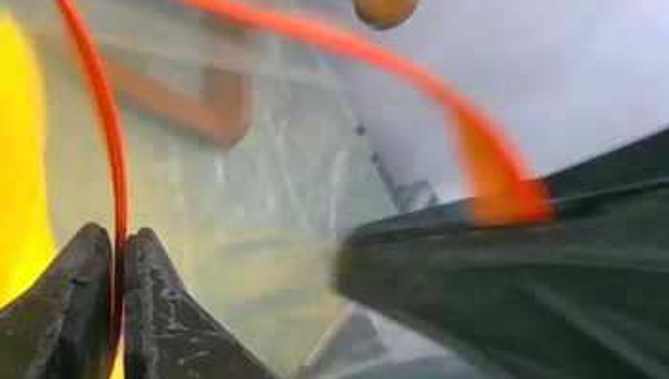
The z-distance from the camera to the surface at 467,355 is 185 mm.
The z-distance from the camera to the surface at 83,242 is 125 mm.
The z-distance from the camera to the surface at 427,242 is 170 mm.
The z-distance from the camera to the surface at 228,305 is 562 mm.
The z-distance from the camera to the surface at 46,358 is 81 mm.
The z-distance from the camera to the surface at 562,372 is 187 mm.
